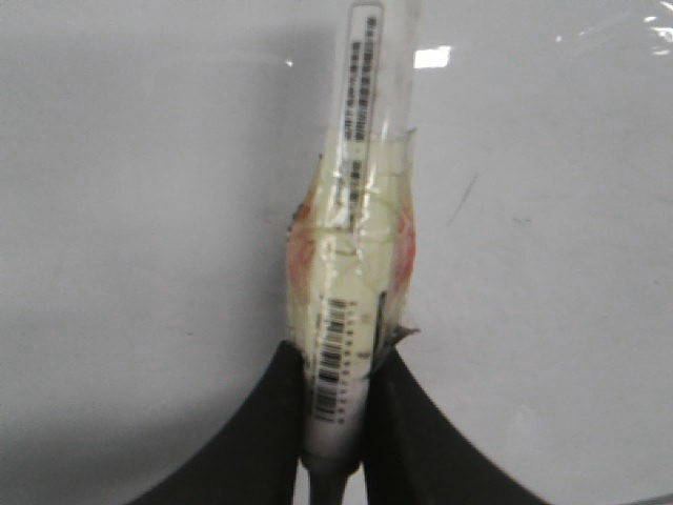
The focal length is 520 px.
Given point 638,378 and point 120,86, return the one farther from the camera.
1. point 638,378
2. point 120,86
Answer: 1. point 638,378
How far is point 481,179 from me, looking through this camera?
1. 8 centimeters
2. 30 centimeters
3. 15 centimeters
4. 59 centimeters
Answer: 3. 15 centimeters
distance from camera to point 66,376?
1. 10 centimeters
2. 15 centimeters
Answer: 2. 15 centimeters
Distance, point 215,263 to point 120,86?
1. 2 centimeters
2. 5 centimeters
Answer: 2. 5 centimeters
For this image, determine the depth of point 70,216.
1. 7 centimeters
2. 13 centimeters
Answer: 2. 13 centimeters
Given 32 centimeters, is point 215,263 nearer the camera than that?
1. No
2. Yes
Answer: 2. Yes
